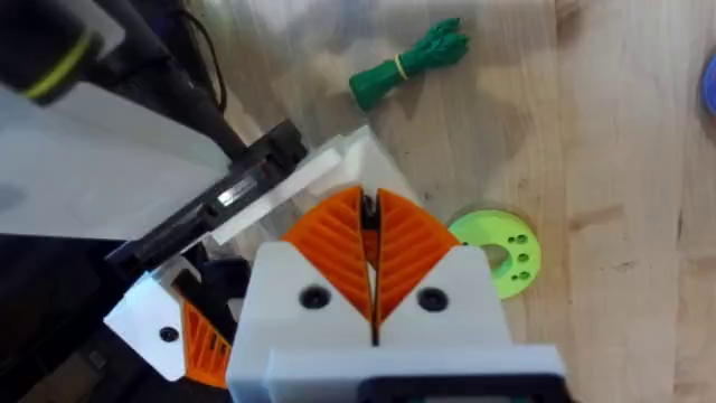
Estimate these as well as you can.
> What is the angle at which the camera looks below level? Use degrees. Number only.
66
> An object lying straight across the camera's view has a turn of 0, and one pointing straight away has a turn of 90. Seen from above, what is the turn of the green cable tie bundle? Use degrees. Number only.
29
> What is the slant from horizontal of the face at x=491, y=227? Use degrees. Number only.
7
